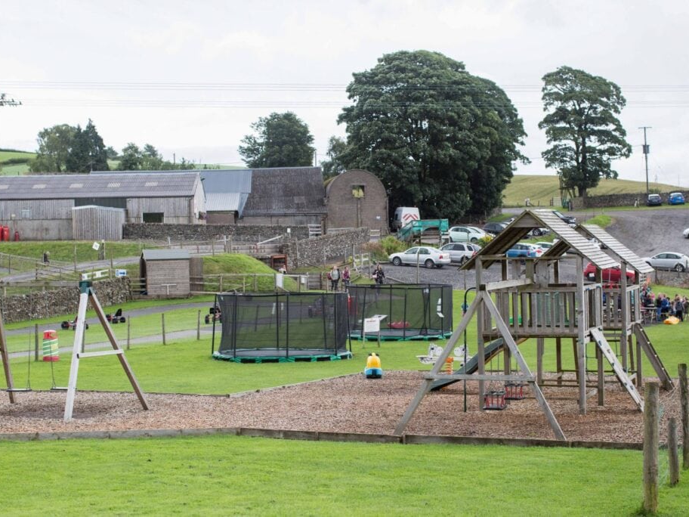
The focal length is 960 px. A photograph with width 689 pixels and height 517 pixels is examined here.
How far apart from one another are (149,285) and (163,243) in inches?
616

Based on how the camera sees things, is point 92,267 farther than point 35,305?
Yes

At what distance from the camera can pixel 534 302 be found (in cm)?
1929

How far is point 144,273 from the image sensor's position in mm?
56724

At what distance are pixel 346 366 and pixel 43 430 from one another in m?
13.1

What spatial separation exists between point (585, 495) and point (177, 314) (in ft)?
124

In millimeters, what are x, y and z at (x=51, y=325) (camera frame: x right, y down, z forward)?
(-13368, 3054, 44182)

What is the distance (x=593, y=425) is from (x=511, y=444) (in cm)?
287

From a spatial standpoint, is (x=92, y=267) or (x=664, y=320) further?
(x=92, y=267)

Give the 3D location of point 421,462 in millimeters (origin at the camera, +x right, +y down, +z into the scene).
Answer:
(1122, 2978, 14080)

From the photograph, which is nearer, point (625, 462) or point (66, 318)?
point (625, 462)

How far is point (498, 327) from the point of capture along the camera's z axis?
17.7m

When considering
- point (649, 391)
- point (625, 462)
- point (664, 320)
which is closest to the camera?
point (649, 391)

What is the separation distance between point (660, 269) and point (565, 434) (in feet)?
158

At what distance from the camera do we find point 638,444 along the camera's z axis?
590 inches

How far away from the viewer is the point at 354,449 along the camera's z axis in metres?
15.1

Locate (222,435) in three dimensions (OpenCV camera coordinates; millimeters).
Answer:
(-2077, 3017, 16435)

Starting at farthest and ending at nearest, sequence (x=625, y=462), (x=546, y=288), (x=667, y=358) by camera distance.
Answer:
(x=667, y=358) → (x=546, y=288) → (x=625, y=462)

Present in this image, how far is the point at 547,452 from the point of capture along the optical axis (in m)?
14.7

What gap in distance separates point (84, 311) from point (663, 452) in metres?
11.1

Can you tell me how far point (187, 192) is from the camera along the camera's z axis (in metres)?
80.1

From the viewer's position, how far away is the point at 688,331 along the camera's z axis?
1454 inches

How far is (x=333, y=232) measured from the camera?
3010 inches
